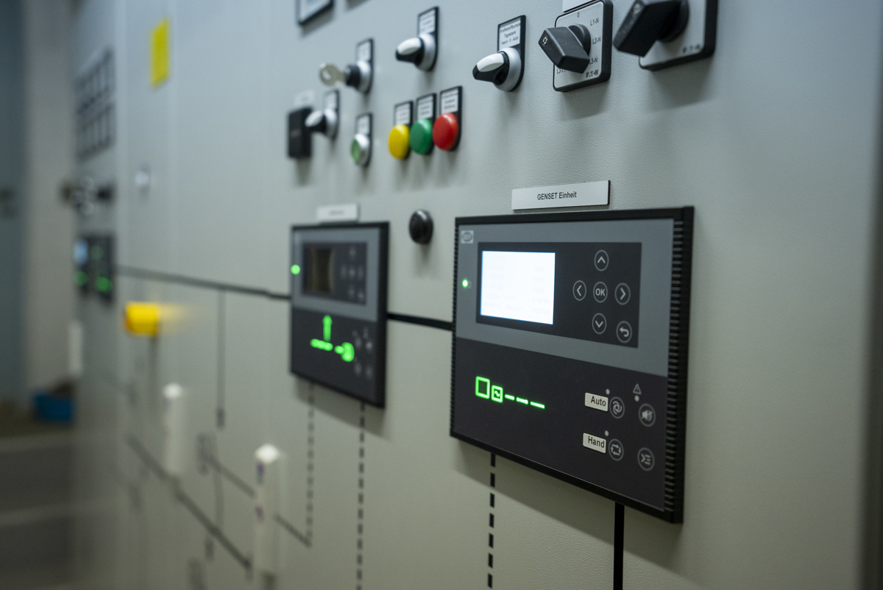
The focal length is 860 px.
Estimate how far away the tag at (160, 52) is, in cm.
165.4
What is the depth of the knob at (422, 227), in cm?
72.3
